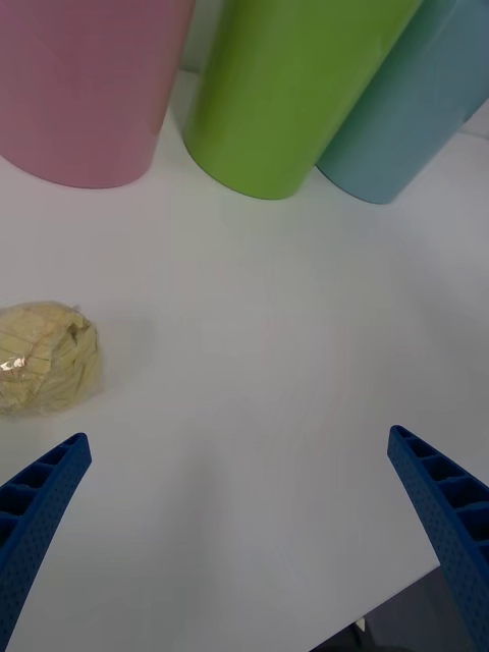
how far is the spot at 409,199 from the spot at 360,151 in real life

150 mm

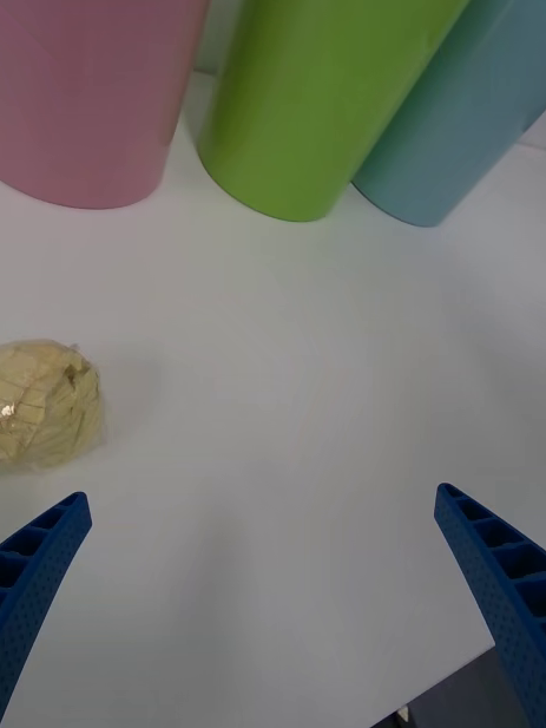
how far is the spot at 273,10 from the spot at 383,654 in real life

407 mm

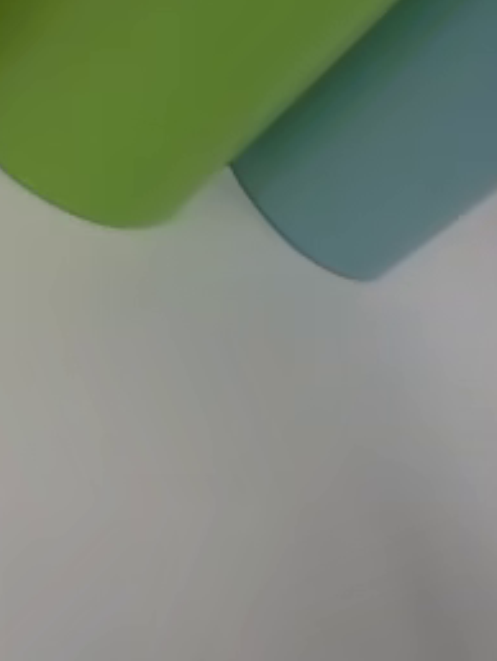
how far is the spot at 467,1 from the spot at 52,52 in real life

191 mm

